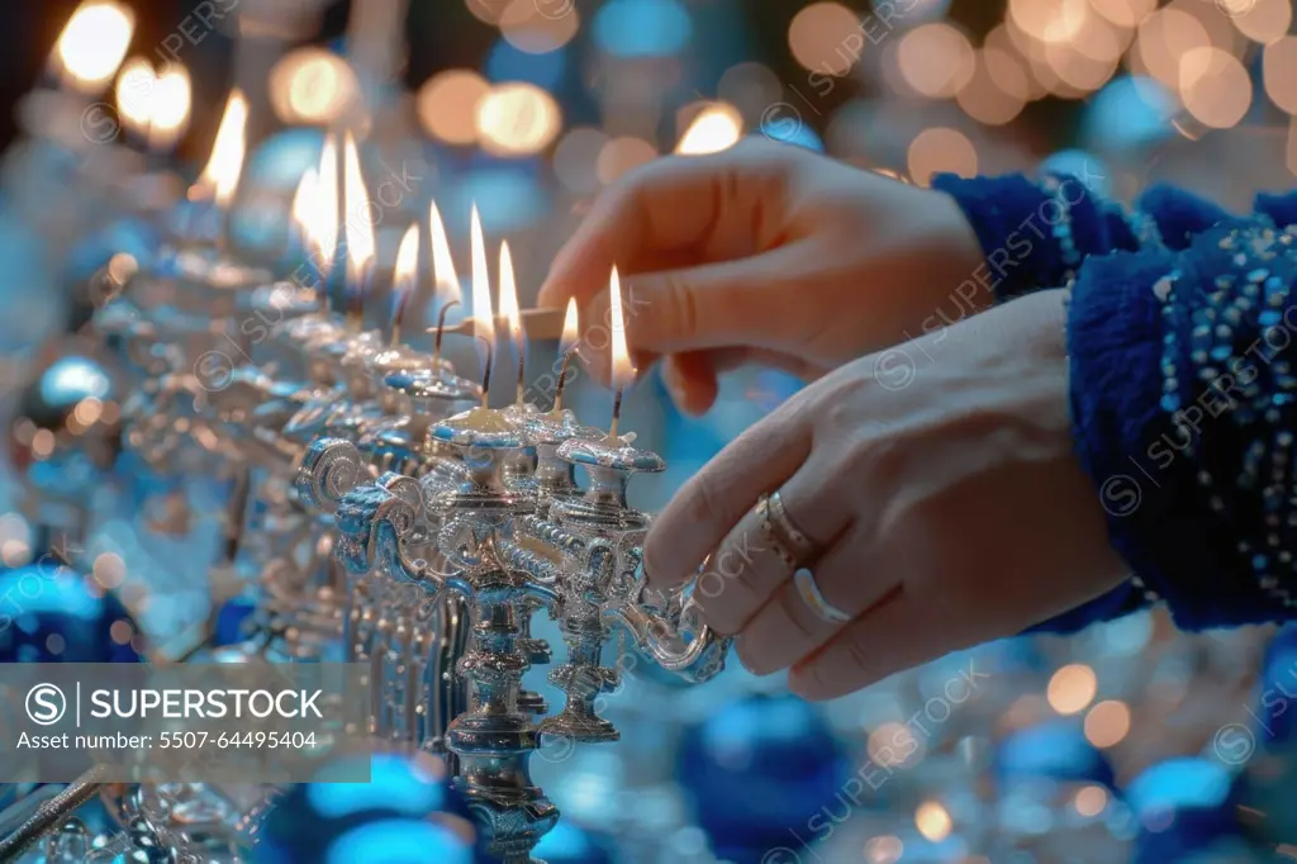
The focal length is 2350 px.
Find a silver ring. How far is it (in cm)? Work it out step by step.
Position in the image: (782, 531)
Endpoints: (761, 495), (802, 561)
Apparent size = √((802 − 761)² + (561 − 495)²) = 78 px
Physical size ≈ 1.7 cm
Distance from the camera = focal length × physical size ÷ apparent size = 2350 × 1.7 ÷ 78 = 51.2 cm
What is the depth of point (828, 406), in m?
0.518
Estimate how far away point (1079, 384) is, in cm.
50.8
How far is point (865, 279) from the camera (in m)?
0.752
